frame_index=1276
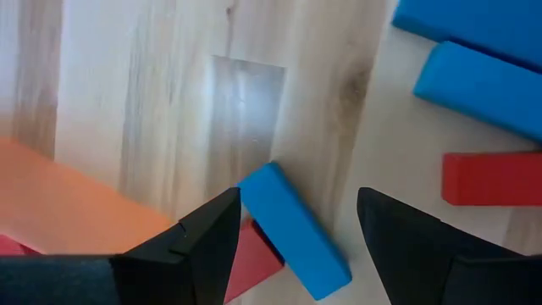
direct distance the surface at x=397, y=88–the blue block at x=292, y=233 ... 9 cm
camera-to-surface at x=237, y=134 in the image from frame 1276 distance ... 15 cm
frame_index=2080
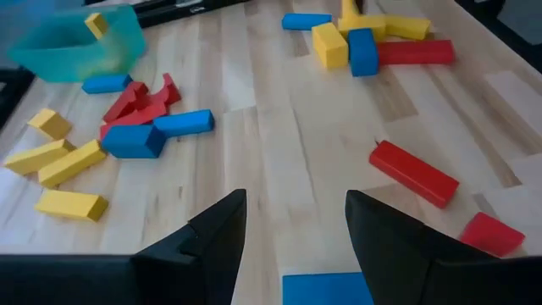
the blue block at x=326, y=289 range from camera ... 20 cm
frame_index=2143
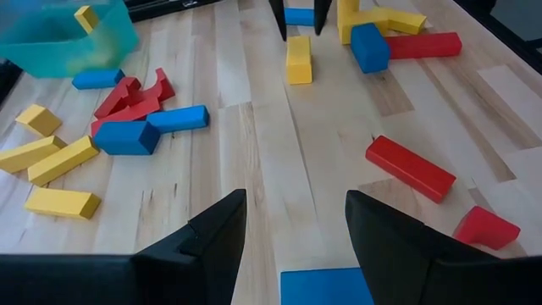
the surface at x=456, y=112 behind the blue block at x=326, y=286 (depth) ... 9 cm
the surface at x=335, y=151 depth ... 28 cm
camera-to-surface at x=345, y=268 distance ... 21 cm
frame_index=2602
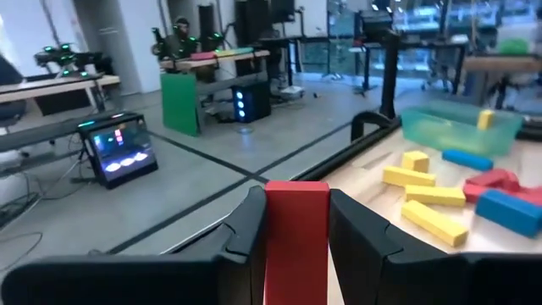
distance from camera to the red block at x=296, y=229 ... 10 cm
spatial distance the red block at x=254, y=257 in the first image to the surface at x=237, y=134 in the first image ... 7 cm
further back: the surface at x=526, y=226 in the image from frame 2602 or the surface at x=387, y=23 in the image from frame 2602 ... The surface at x=387, y=23 in the image from frame 2602
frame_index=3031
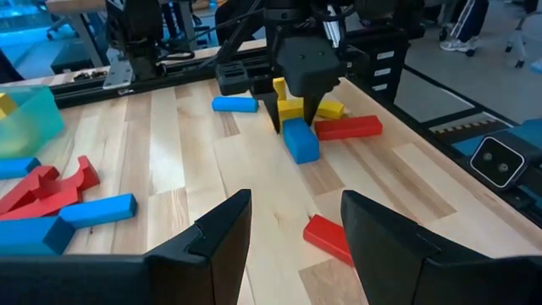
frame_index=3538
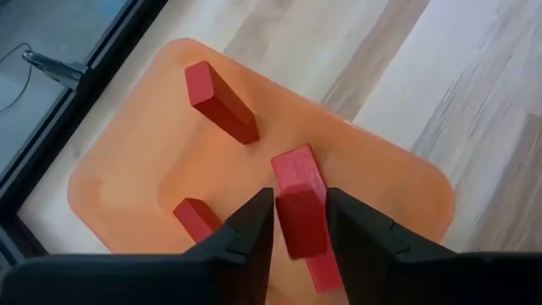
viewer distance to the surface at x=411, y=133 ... 19 cm
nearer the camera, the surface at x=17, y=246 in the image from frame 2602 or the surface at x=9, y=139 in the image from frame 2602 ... The surface at x=17, y=246 in the image from frame 2602
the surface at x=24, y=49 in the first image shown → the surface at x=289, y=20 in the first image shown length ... 16 cm
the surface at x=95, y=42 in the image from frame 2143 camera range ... 40 cm
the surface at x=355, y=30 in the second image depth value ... 36 cm
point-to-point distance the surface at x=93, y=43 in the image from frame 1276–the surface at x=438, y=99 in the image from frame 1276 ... 19 cm
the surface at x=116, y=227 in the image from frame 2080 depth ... 28 cm
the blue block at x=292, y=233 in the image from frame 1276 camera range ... 14 cm
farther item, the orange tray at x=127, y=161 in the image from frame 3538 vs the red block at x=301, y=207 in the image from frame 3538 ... The orange tray
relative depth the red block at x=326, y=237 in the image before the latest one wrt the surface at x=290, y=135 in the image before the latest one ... -11 cm
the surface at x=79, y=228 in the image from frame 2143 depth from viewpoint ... 28 cm
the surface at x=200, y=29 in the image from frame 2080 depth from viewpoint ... 50 cm
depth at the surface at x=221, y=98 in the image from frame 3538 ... 15 cm
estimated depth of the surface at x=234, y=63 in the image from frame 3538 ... 24 cm
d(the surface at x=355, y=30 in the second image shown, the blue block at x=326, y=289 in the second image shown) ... 31 cm
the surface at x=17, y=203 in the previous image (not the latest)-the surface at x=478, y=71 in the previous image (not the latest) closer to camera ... The surface at x=17, y=203 in the previous image (not the latest)
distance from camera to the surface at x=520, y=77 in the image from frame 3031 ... 216 cm
